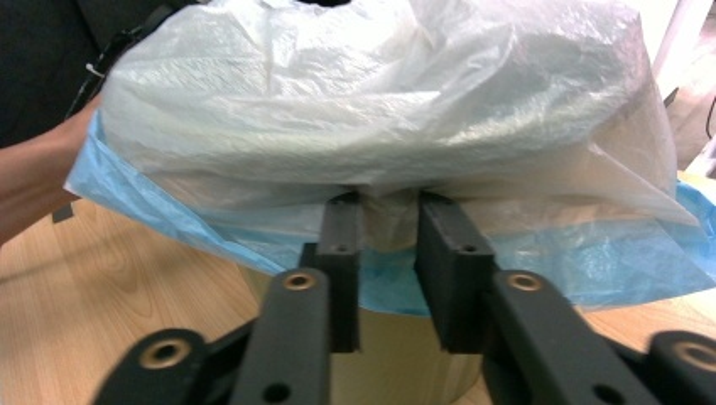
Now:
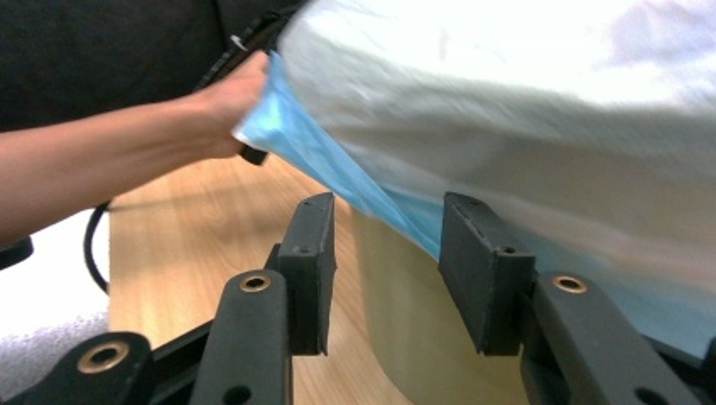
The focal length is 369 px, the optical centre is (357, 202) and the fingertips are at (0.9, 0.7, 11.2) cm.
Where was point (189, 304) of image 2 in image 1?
[96, 367]
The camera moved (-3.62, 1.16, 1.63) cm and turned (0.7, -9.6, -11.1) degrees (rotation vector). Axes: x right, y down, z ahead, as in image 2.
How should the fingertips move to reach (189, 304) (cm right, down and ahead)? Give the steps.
Same point in image 1: (96, 367)
Lens distortion: small, but there's too little parallax to triangulate reliably
Depth ≈ 28.0 cm
Right of the camera ≈ -12.8 cm
Down from the camera ≈ 7.9 cm
Offset = (right, down, depth) - fingertips = (-12.8, 7.9, 28.0) - (0.9, 0.7, 11.2) = (-13.7, 7.2, 16.8) cm
Is that point where the fingertips would close? no
